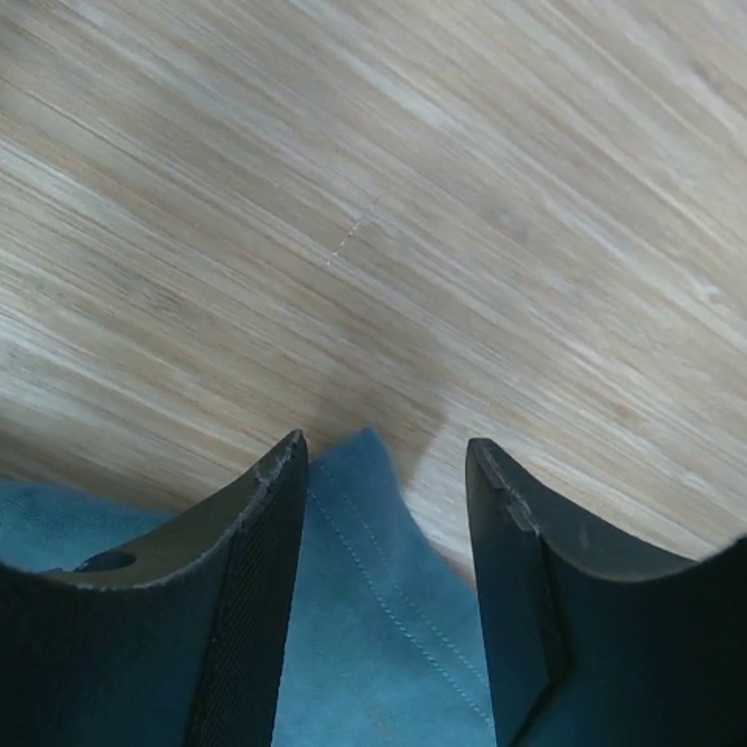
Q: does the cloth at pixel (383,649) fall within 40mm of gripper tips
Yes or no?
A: no
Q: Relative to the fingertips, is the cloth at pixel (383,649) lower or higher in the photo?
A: lower
